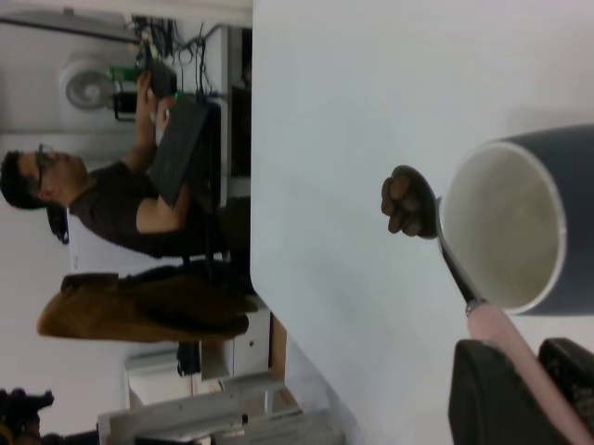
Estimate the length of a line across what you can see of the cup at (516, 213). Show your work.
Physical span ≈ 7.6 cm
Endpoints: (516, 136), (516, 313)
Span in the image = 313 - 136 = 177 px
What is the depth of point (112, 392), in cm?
308.7
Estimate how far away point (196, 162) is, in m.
1.309
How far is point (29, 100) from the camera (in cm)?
229.1
